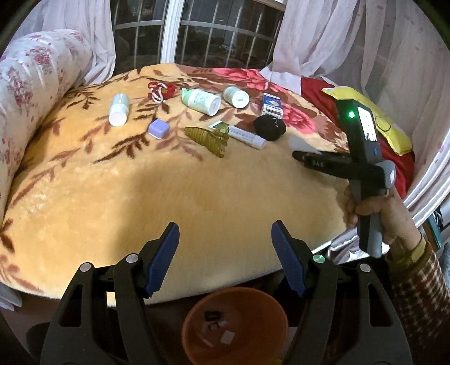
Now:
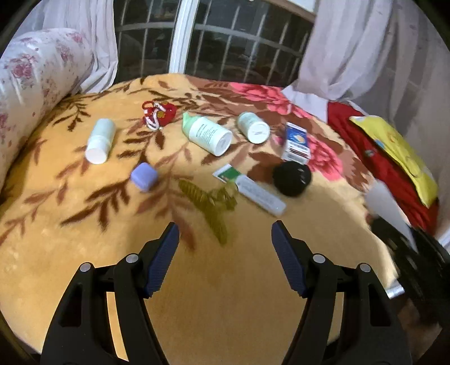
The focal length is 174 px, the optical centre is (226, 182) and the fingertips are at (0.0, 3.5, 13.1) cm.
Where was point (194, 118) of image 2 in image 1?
[191, 91]
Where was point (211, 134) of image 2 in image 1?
[205, 98]
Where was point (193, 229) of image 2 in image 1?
[199, 152]
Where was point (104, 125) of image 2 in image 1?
[122, 97]
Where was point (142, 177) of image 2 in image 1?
[159, 126]
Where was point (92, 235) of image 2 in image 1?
[123, 162]
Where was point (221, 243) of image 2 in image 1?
[221, 157]
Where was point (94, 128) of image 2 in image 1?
[114, 100]
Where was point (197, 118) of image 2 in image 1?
[193, 90]
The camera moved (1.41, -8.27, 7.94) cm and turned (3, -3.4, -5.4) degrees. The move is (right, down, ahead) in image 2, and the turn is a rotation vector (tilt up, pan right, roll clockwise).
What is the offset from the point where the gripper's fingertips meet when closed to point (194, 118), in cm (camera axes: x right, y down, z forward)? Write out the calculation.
Match in image 1: (191, 91)
Lens distortion: too large to triangulate
Estimated depth ≈ 26.7 cm
Right of the camera ≈ -5.2 cm
Down from the camera ≈ -10.4 cm
From the fingertips = (right, down, depth) − fingertips = (-5.2, -10.4, 26.7) − (0.0, 3.5, 13.1) = (-5.2, -13.9, 13.6) cm
Between the fingers? no
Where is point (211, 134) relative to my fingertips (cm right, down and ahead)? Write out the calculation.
Match in image 1: (205, 98)
Lens distortion: too large to triangulate
Estimated depth ≈ 25.3 cm
Right of the camera ≈ -2.3 cm
Down from the camera ≈ -7.3 cm
From the fingertips = (right, down, depth) − fingertips = (-2.3, -7.3, 25.3) − (0.0, 3.5, 13.1) = (-2.3, -10.8, 12.2) cm
Between the fingers? no
